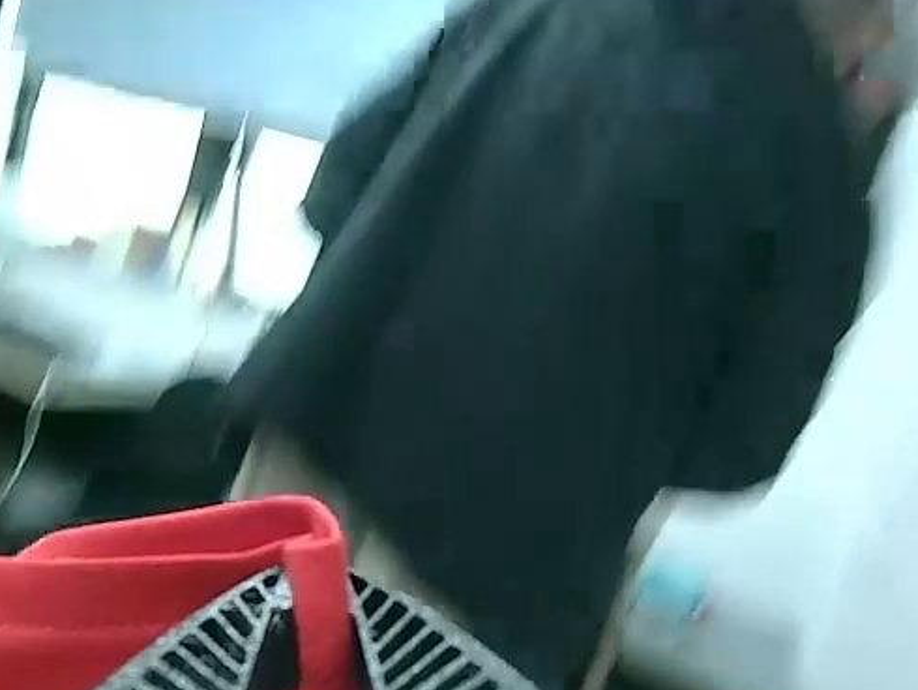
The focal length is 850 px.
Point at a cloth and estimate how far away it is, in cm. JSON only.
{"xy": [577, 300], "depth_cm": 61.9}
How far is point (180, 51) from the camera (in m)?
2.145
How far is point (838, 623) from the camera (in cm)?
135.8
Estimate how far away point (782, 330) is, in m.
0.639
